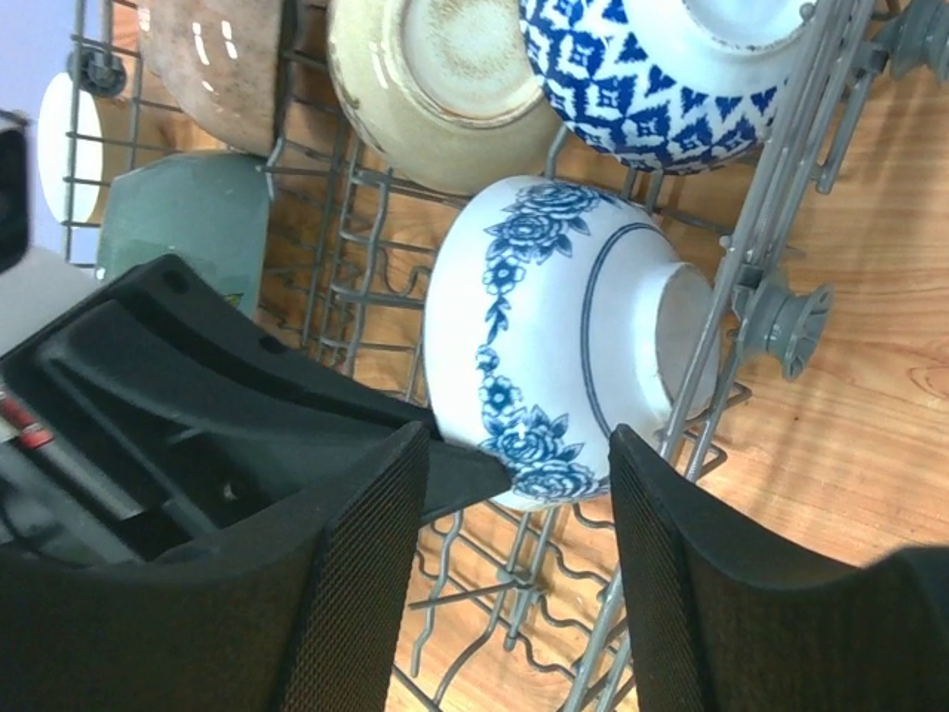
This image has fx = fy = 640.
I'm about to grab the rose-patterned bowl @ 568,303. How wide is it? I need it in m. Roughly is fine. Answer in a sentence. The breadth of the rose-patterned bowl @ 568,303 is about 0.08 metres.
The rose-patterned bowl @ 568,303 and the brown speckled bowl @ 209,40: distance? I need it in m. Roughly is fine. Answer in a sentence. From the rose-patterned bowl @ 568,303 to the brown speckled bowl @ 209,40 it is 0.24 metres.
whats closer to the camera the brown speckled bowl @ 209,40 or the blue-patterned bowl @ 665,73
Answer in a sentence. Of the brown speckled bowl @ 209,40 and the blue-patterned bowl @ 665,73, the one in front from the camera's view is the blue-patterned bowl.
